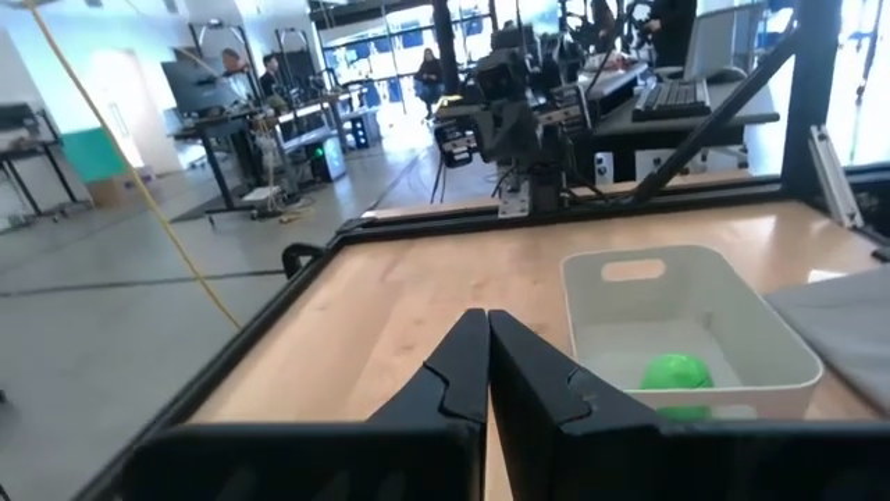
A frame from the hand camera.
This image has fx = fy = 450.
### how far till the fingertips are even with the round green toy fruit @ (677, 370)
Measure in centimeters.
17.3 centimeters

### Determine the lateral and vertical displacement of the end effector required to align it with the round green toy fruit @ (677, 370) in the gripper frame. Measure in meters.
Right by 0.151 meters, then down by 0.130 meters

